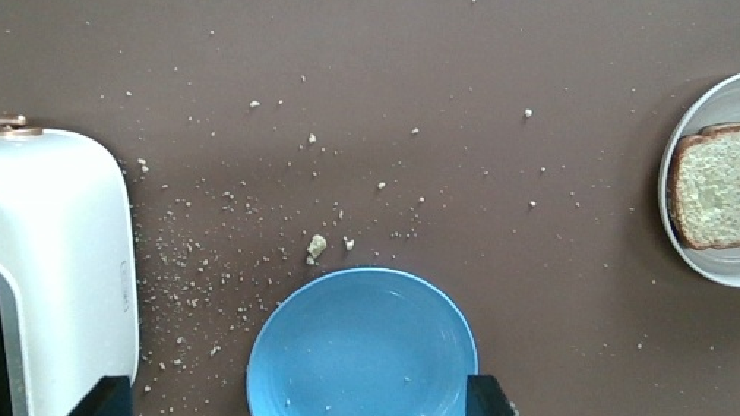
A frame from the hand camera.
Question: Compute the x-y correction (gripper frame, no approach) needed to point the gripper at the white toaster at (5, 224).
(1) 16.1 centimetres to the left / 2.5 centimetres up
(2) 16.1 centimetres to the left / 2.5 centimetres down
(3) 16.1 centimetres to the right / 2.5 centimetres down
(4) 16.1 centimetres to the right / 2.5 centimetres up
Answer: 1

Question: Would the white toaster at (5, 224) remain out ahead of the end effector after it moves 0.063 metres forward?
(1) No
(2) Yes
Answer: 2

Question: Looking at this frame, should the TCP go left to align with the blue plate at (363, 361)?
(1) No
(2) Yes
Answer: 1

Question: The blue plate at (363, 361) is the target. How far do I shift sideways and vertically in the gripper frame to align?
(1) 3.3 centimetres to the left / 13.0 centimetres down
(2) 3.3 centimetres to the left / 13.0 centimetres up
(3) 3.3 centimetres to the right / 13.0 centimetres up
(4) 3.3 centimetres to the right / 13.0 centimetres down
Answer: 4

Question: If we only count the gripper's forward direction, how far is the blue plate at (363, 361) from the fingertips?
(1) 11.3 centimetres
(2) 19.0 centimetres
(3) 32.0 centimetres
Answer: 3

